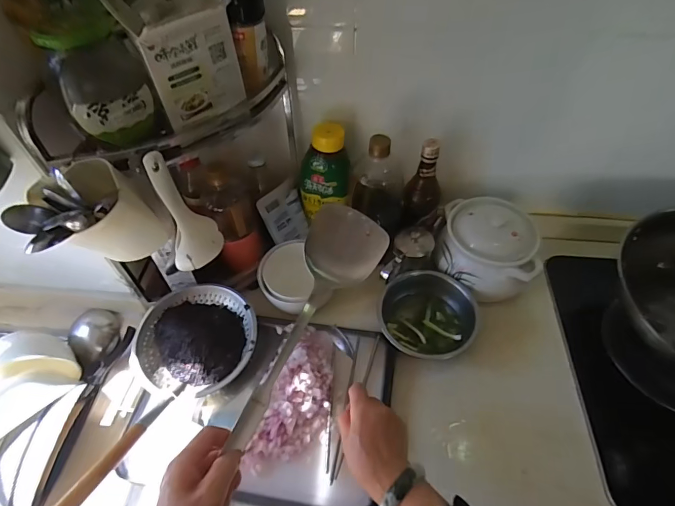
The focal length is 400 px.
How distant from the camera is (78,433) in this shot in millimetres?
591

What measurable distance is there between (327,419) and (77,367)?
423 millimetres

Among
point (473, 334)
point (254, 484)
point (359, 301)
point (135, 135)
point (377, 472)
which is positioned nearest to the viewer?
point (377, 472)

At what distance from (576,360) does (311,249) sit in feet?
1.571

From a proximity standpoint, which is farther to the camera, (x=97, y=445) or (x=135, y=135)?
(x=97, y=445)

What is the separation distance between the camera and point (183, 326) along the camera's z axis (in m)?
0.631

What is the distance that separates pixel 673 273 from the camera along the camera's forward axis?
0.625 meters

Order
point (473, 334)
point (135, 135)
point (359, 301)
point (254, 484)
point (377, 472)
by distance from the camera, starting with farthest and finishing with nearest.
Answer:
1. point (359, 301)
2. point (473, 334)
3. point (254, 484)
4. point (135, 135)
5. point (377, 472)

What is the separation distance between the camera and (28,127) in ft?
1.413

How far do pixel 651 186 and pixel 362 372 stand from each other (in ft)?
2.740

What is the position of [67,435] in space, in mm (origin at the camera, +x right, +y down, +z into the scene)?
(-377, 256, 568)

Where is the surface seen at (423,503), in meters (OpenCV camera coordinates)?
(0.084, 0.245, 0.388)

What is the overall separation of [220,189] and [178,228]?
13.7cm

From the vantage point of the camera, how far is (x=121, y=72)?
17.73 inches

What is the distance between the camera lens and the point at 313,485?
0.530 m

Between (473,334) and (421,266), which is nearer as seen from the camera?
(473,334)

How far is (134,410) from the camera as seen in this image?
599mm

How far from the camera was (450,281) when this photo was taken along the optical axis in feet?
2.211

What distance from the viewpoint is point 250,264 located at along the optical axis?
2.373 feet

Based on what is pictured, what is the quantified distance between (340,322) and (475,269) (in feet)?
0.813

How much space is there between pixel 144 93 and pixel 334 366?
1.470 ft

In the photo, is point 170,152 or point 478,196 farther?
point 478,196

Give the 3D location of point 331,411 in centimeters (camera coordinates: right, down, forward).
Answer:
(-0.8, 23.2, 58.7)
